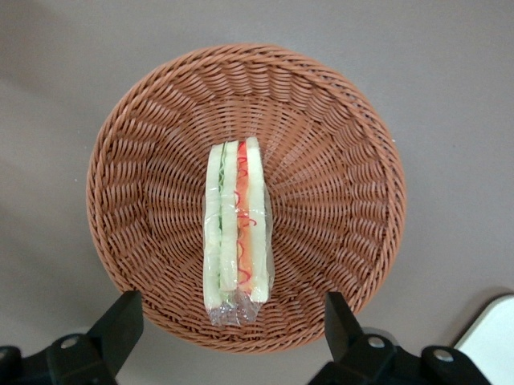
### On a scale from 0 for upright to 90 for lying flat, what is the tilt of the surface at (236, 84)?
25 degrees

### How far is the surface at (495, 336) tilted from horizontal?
2 degrees

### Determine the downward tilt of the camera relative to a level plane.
78 degrees

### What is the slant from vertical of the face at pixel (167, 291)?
32 degrees

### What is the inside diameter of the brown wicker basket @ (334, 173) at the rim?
27.1 cm

